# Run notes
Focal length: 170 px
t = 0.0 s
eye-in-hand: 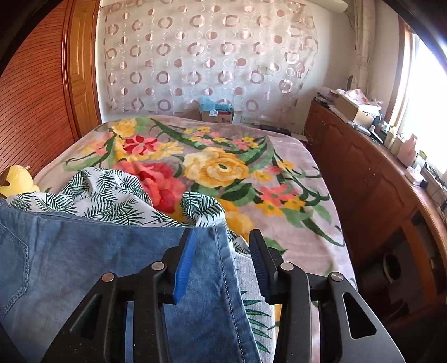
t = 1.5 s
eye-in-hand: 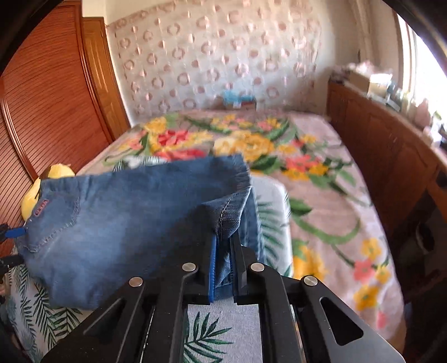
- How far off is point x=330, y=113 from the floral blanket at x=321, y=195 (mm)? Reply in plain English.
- About 1458 mm apart.
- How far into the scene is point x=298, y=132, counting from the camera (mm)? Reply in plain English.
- It's 898 mm away.
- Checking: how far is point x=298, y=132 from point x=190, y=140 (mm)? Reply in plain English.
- ~640 mm
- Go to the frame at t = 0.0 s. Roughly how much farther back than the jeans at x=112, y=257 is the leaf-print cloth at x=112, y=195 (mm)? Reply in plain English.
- It's 233 mm farther away.
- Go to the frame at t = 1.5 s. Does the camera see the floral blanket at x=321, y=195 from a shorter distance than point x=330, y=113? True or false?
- true
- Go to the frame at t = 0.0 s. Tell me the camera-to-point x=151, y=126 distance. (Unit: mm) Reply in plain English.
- It's about 983 mm away.
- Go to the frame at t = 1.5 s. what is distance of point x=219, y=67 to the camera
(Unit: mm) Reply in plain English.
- Depth: 1448 mm.
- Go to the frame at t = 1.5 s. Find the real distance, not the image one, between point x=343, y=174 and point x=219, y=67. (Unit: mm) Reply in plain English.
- That's roughly 1568 mm.
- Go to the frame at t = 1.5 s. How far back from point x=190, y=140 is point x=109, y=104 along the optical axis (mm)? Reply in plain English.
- 574 mm, approximately.
